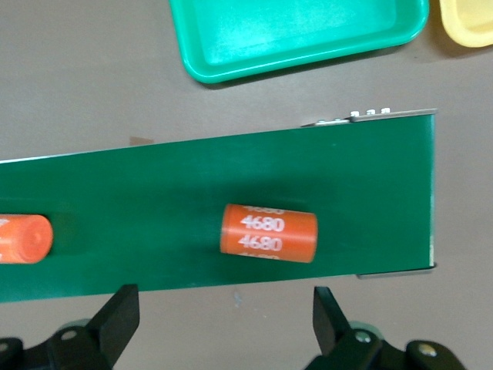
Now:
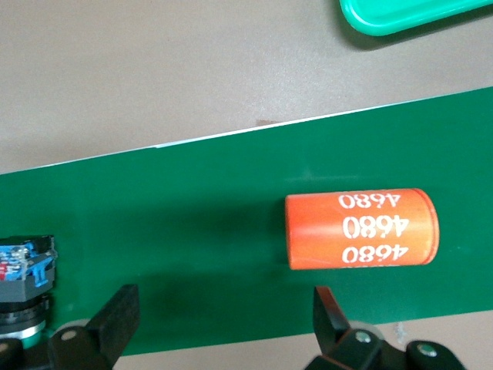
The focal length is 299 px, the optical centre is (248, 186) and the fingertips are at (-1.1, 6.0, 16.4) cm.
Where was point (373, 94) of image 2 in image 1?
[216, 122]
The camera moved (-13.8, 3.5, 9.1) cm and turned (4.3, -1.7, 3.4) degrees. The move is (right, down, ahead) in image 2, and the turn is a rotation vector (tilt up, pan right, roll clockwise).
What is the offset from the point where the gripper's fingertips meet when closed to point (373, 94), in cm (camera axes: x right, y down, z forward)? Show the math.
Match in image 1: (216, 122)
Lens distortion: small
With the camera's turn undone = (216, 122) rotated by (-4.3, 1.7, -3.4) degrees = (222, 147)
Shift in x = 222 − 373 = -151 px
Pixels from centre = 222 − 248 = -26 px
Depth = (focal length × move right − pixels from centre × move ahead) / shift = (299 × (-13.8) − (-26) × 9.1) / (-151) = (-4126.2 − (-236.6)) / (-151) = -3889.6 / (-151) = 25.8 cm
Right of the camera = (x − centre x) × depth / focal length = (373 − 248) × 25.8 / 299 = 10.8 cm
Down from the camera = (y − centre y) × depth / focal length = (94 − 186) × 25.8 / 299 = -7.9 cm
From the fingertips = (right, down, depth) − fingertips = (10.8, -7.9, 25.8) − (-1.1, 6.0, 16.4) = (11.9, -13.9, 9.4) cm
Would closing now pinch that exact spot? no
